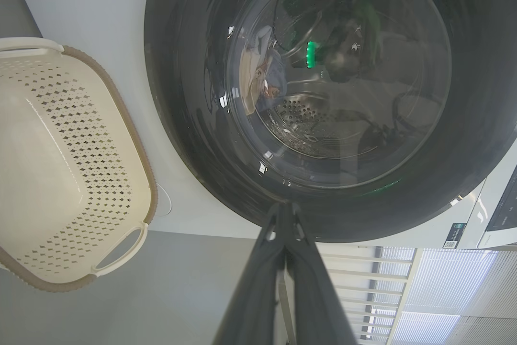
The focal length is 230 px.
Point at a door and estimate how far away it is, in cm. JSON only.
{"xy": [488, 144], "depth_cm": 26.7}
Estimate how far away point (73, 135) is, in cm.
38.1
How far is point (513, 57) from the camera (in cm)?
22.1
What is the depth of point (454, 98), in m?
0.281
